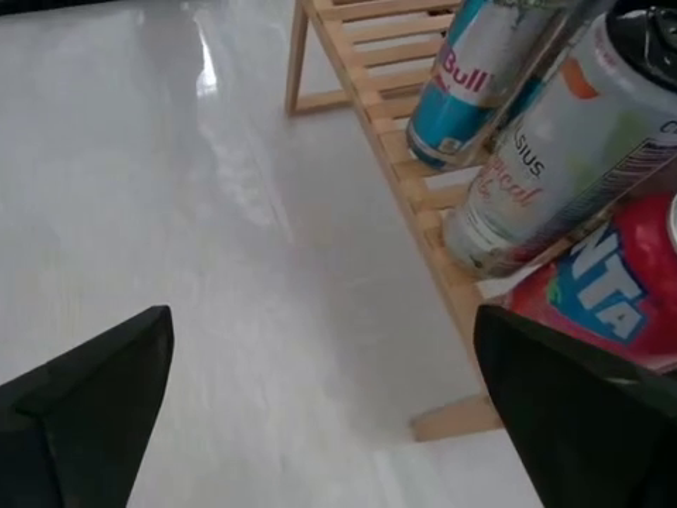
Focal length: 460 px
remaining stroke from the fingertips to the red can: 2.5 inches
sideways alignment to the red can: 4.9 inches right
